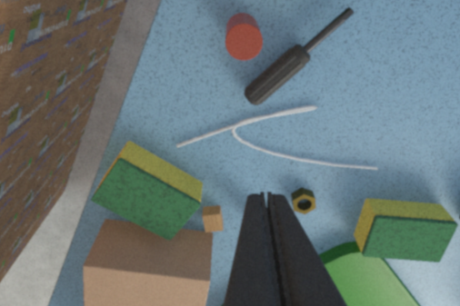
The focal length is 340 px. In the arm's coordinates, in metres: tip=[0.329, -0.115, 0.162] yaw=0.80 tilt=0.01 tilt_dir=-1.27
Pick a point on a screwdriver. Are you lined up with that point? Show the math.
Screwdriver: at (289, 64)
Where the gripper would land: (242, 39)
Offset right in the picture ≈ 0.044 m
Offset up in the picture ≈ -0.030 m
Picture right, in the arm's axes = (cos(yaw), sin(yaw)) = (cos(0.80), sin(0.80)) = (0.697, 0.717)
Picture up, in the arm's axes = (-sin(yaw), cos(yaw)) = (-0.717, 0.697)
Move = offset right * picture right + offset up * picture up = 0.044 * (0.697, 0.717) + (-0.030) * (-0.717, 0.697) = (0.052, 0.011) m
Goal = tip + move = (0.329, -0.115) + (0.052, 0.011) = (0.381, -0.104) m
Distance to move = sqrt(0.052^2 + 0.011^2) = 0.053 m
Lined up (within 0.02 m)? 0.053 >= 0.02, so no
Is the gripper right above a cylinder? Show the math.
Cylinder: at (243, 36)
Where the gripper would land: (242, 39)
Offset right in the picture ≈ 0.000 m
Offset up in the picture ≈ 0.003 m
Picture right, in the arm's axes = (cos(yaw), sin(yaw)) = (cos(0.80), sin(0.80)) = (0.697, 0.717)
Picture up, in the arm's axes = (-sin(yaw), cos(yaw)) = (-0.717, 0.697)
Move = offset right * picture right + offset up * picture up = 0.000 * (0.697, 0.717) + 0.003 * (-0.717, 0.697) = (-0.002, 0.002) m
Goal = tip + move = (0.329, -0.115) + (-0.002, 0.002) = (0.327, -0.113) m
Distance to move = sqrt((-0.002)^2 + 0.002^2) = 0.003 m
Lined up (within 0.02 m)? 0.003 < 0.02, so yes
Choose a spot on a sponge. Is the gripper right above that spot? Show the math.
Sponge: at (149, 192)
Where the gripper would land: (242, 39)
Offset right in the picture ≈ -0.094 m
Offset up in the picture ≈ -0.162 m
Picture right, in the arm's axes = (cos(yaw), sin(yaw)) = (cos(0.80), sin(0.80)) = (0.697, 0.717)
Picture up, in the arm's axes = (-sin(yaw), cos(yaw)) = (-0.717, 0.697)
Move = offset right * picture right + offset up * picture up = -0.094 * (0.697, 0.717) + (-0.162) * (-0.717, 0.697) = (0.051, -0.180) m
Goal = tip + move = (0.329, -0.115) + (0.051, -0.180) = (0.380, -0.295) m
Distance to move = sqrt(0.051^2 + (-0.180)^2) = 0.187 m
Lined up (within 0.02 m)? 0.187 >= 0.02, so no
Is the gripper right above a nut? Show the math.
Nut: at (305, 204)
Where the gripper would land: (242, 39)
Offset right in the picture ≈ 0.080 m
Offset up in the picture ≈ -0.207 m
Picture right, in the arm's axes = (cos(yaw), sin(yaw)) = (cos(0.80), sin(0.80)) = (0.697, 0.717)
Picture up, in the arm's axes = (-sin(yaw), cos(yaw)) = (-0.717, 0.697)
Move = offset right * picture right + offset up * picture up = 0.080 * (0.697, 0.717) + (-0.207) * (-0.717, 0.697) = (0.204, -0.087) m
Goal = tip + move = (0.329, -0.115) + (0.204, -0.087) = (0.533, -0.202) m
Distance to move = sqrt(0.204^2 + (-0.087)^2) = 0.222 m
Lined up (within 0.02 m)? 0.222 >= 0.02, so no
